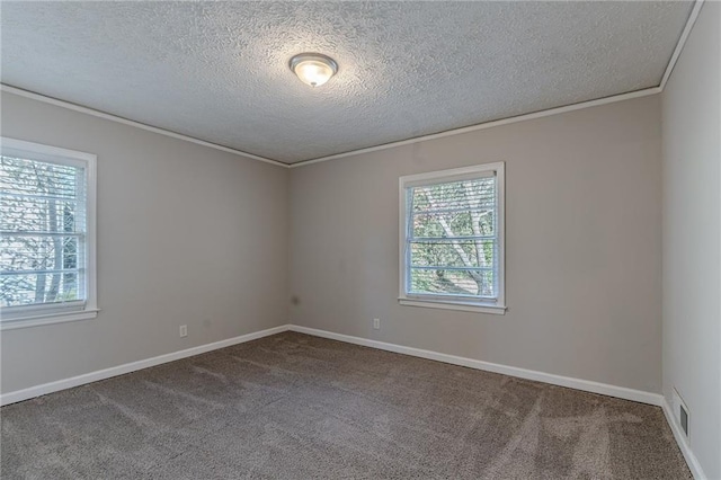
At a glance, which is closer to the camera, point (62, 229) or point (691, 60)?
point (691, 60)

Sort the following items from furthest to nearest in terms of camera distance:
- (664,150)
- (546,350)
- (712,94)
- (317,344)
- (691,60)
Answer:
(317,344), (546,350), (664,150), (691,60), (712,94)

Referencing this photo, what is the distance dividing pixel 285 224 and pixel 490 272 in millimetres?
3089

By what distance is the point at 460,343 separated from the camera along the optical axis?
12.6 feet

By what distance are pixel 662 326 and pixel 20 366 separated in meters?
5.19

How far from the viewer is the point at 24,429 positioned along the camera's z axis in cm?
246

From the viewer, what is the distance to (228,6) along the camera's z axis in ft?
6.32

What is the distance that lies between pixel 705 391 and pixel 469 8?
94.3 inches

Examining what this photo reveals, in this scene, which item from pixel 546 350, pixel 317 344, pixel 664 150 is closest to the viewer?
pixel 664 150

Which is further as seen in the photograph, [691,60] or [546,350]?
[546,350]

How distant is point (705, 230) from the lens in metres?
1.87

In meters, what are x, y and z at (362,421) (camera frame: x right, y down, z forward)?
(0.01, 1.33, 2.61)

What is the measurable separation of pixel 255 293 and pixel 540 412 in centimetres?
364

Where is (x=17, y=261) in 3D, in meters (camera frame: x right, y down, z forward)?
(-2.84, 0.18, 2.95)

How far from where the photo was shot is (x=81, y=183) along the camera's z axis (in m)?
3.32

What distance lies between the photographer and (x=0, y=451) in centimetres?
220

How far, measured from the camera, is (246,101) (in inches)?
125

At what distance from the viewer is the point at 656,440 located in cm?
233

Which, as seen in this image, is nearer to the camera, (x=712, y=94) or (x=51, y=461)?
(x=712, y=94)

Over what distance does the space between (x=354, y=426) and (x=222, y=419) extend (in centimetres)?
98

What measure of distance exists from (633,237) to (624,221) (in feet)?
0.48

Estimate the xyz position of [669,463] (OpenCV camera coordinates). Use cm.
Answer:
(181, 131, 209)

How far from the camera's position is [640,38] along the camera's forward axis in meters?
2.23
